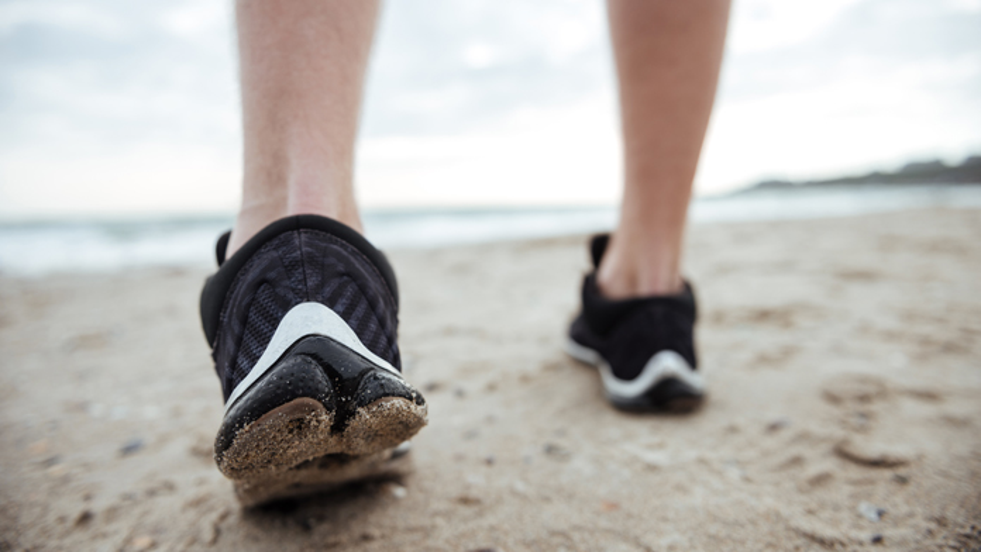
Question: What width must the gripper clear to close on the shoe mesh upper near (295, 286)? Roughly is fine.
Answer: 3 inches

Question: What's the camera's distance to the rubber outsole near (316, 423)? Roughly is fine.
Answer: 8 inches

